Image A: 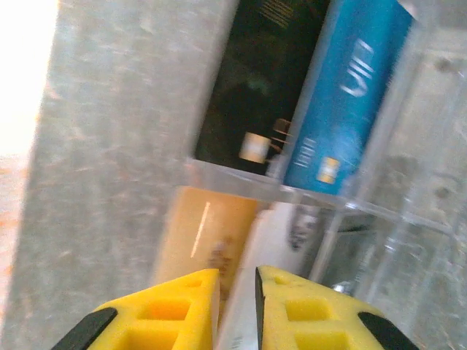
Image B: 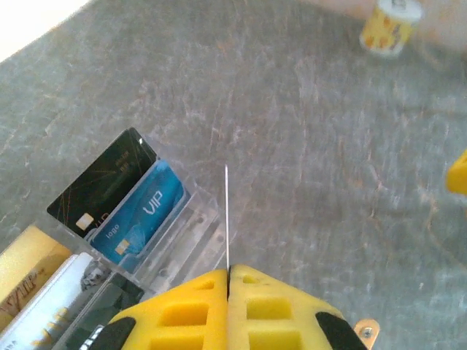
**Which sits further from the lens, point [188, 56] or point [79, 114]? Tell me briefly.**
point [188, 56]

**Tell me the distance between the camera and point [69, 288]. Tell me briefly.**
Approximately 7.8 inches.

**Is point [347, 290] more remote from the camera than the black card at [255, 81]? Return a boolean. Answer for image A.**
true

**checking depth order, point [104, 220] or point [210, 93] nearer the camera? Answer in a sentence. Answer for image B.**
Point [104, 220] is closer to the camera.

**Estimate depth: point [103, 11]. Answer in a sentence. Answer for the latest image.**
Point [103, 11] sits about 19.8 inches away.

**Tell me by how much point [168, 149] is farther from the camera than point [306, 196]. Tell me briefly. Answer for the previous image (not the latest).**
About 5.3 inches.

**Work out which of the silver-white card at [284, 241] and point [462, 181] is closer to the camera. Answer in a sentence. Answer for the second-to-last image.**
That's the silver-white card at [284, 241].

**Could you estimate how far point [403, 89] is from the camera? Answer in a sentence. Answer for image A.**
I'd say 6.1 inches.

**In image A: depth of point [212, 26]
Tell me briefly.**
Depth: 9.3 inches.

